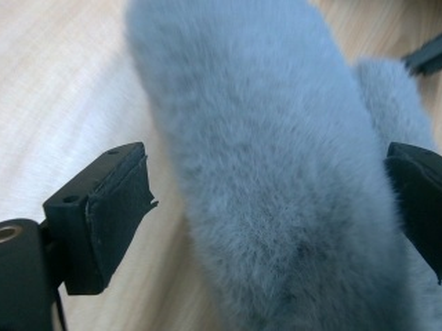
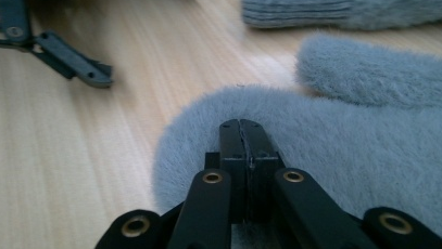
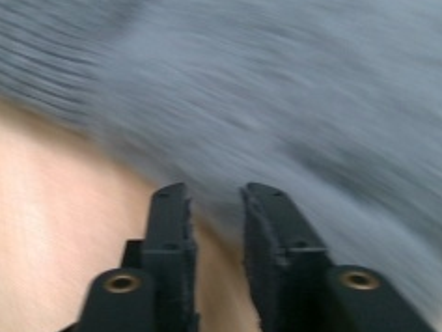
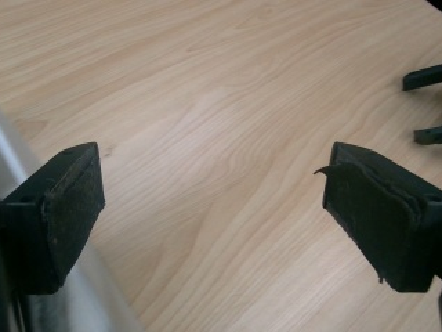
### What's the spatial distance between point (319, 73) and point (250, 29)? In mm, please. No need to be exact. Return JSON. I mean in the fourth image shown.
{"answer_mm": 105}

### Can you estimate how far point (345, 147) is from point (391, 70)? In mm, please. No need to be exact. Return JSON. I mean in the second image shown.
{"answer_mm": 40}

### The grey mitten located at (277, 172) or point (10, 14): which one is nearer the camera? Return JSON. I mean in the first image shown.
{"answer": "grey mitten located at (277, 172)"}

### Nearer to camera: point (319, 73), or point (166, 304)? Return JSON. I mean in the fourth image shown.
{"answer": "point (166, 304)"}

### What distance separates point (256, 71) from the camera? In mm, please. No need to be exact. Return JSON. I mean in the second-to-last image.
{"answer_mm": 122}

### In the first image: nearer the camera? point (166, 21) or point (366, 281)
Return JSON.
{"answer": "point (366, 281)"}

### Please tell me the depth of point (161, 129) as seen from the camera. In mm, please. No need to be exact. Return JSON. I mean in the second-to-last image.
{"answer_mm": 110}

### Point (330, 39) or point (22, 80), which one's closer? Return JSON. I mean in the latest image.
{"answer": "point (22, 80)"}

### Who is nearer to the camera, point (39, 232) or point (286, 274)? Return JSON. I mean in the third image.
{"answer": "point (286, 274)"}

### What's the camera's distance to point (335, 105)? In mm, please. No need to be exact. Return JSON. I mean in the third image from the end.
{"answer_mm": 105}

